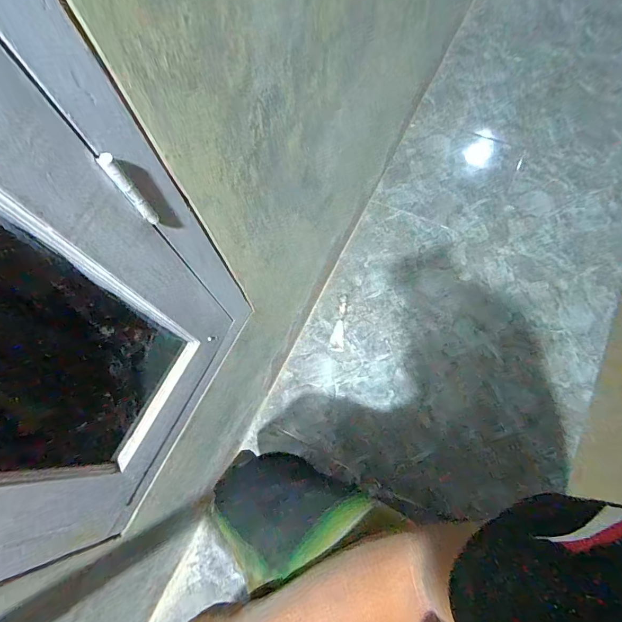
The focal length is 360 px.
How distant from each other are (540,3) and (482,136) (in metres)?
0.967

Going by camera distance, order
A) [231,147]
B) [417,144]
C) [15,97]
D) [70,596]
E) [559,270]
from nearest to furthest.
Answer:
1. [15,97]
2. [231,147]
3. [70,596]
4. [559,270]
5. [417,144]

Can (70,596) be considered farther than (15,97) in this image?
Yes

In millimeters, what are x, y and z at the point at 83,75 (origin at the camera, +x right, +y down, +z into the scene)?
(-151, -155, 245)

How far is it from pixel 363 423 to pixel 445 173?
3.060 feet

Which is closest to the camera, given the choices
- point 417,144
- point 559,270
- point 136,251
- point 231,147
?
point 136,251

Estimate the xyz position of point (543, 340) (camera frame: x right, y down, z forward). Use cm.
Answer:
(67.4, 9.1, 104.2)

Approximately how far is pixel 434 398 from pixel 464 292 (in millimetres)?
342

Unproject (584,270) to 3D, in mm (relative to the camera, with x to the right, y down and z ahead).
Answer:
(847, -122, 1123)

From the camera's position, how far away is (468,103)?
4.844ft

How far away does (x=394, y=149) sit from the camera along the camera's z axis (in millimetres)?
1332

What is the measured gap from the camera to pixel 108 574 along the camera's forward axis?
1.865 ft

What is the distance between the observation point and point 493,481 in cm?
91.7

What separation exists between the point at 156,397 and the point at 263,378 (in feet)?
1.437

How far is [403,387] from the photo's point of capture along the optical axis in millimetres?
1018

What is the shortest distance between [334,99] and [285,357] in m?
0.676

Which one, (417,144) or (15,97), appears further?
(417,144)

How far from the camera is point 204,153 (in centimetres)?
38.1

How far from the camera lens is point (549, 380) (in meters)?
1.000

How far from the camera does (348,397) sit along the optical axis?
3.360 ft

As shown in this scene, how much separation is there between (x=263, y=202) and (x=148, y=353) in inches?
10.68

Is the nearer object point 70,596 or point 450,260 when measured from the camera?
point 70,596

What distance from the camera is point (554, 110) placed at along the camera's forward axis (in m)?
1.386
